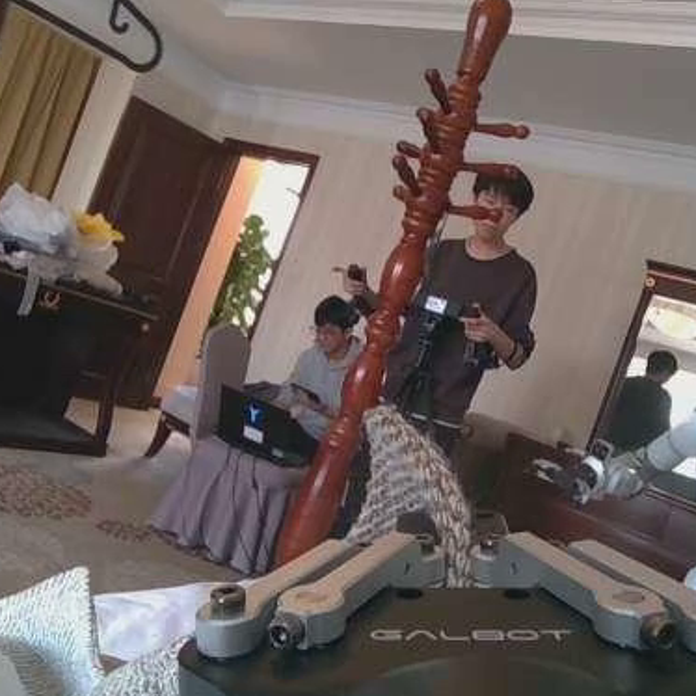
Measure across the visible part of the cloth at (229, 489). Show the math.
True span ≈ 40.5 cm
Edge pixels: (207, 549), (243, 453)
Span in pixels = √((243 - 207)² + (549 - 453)²) = 103 px
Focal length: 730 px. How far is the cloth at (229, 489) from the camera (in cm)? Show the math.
Depth = focal length × true span / span in pixels = 730 × 40.5 / 103 = 287.0 cm
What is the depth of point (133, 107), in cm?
480.5
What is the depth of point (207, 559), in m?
2.897
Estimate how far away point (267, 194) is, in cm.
527.6
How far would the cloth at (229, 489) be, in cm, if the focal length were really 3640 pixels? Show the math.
Depth = focal length × true span / span in pixels = 3640 × 40.5 / 103 = 1431.3 cm
